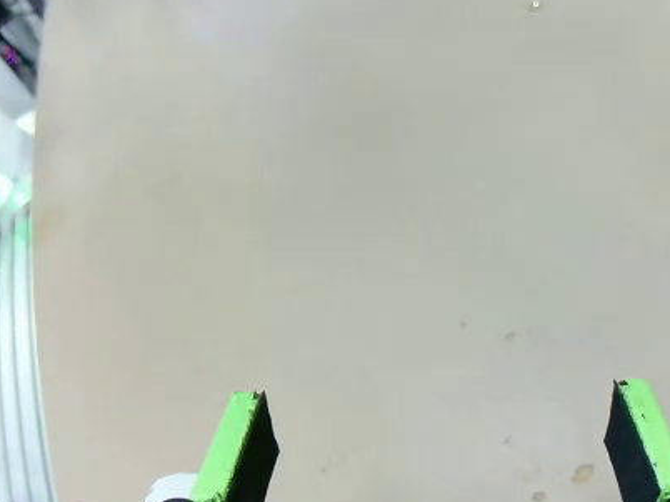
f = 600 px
estimated depth of point (212, 127) = 48.0 centimeters
estimated depth of point (414, 114) = 40.4 centimeters
estimated depth of point (554, 406) = 26.8 centimeters
estimated depth of point (507, 257) = 31.9 centimeters
estimated depth of point (209, 104) = 50.1 centimeters
estimated depth of point (169, 27) = 61.5 centimeters
viewer distance to point (294, 396) = 32.3 centimeters
distance point (507, 257) to point (212, 127) = 27.1 centimeters
